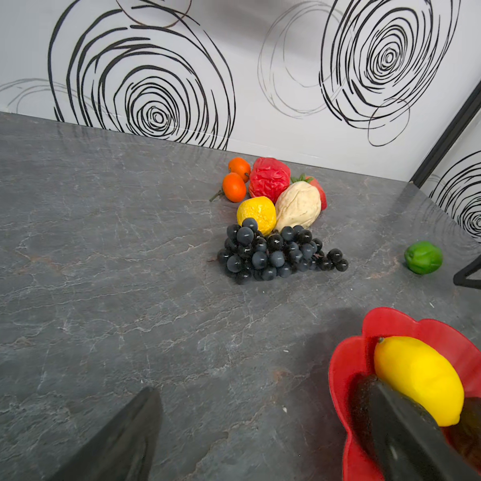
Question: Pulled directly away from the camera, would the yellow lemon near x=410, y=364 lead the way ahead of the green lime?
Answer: no

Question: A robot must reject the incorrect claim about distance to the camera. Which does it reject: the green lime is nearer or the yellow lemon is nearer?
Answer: the green lime is nearer

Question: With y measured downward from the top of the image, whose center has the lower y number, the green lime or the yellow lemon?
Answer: the green lime

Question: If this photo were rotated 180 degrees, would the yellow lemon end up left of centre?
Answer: yes

